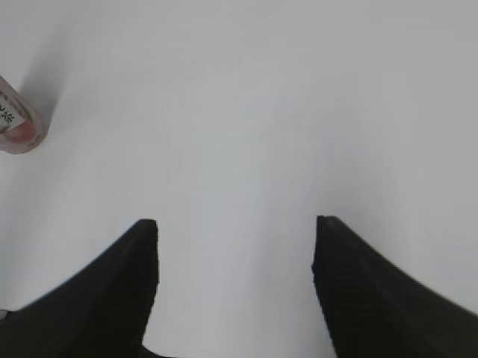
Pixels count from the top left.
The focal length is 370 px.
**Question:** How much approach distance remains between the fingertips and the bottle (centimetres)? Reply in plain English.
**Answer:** About 32.2 cm, forward only.

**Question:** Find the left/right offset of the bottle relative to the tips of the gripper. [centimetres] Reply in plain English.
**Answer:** Around 24.6 cm left.

